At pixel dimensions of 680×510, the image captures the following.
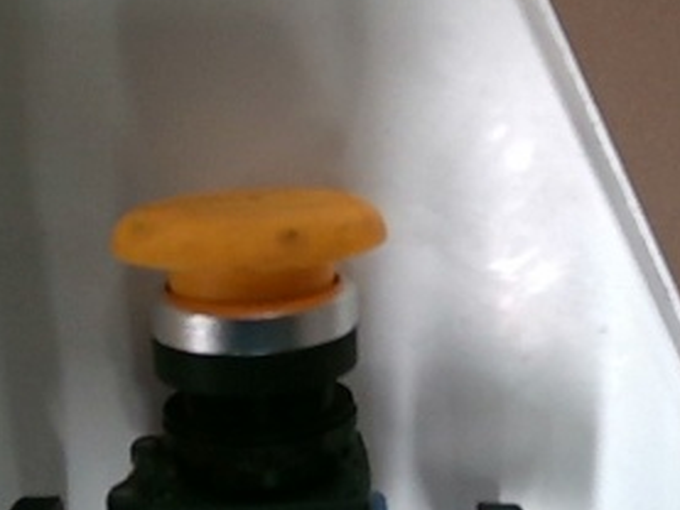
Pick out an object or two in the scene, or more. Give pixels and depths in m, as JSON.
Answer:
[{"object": "button", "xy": [249, 445], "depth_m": 0.132}]

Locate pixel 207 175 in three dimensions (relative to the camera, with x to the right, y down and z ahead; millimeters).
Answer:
(-22, -13, 155)

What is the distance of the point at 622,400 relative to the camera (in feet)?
0.534

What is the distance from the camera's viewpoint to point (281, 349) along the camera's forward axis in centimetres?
13.0

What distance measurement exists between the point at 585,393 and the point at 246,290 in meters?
0.065

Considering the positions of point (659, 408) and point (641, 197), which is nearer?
point (659, 408)

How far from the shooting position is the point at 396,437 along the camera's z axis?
0.162 m

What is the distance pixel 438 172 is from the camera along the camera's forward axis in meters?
0.154

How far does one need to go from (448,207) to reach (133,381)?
6.0 cm

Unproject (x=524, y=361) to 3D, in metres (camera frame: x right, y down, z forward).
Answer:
(0.031, 0.018, 0.161)

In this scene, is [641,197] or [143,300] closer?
[143,300]

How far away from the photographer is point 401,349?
160mm

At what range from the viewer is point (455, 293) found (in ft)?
0.519

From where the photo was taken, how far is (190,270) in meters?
0.130

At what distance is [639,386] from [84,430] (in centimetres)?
9.4

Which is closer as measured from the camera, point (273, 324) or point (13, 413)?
point (273, 324)

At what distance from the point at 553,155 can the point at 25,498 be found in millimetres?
101

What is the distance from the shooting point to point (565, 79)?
0.153 metres
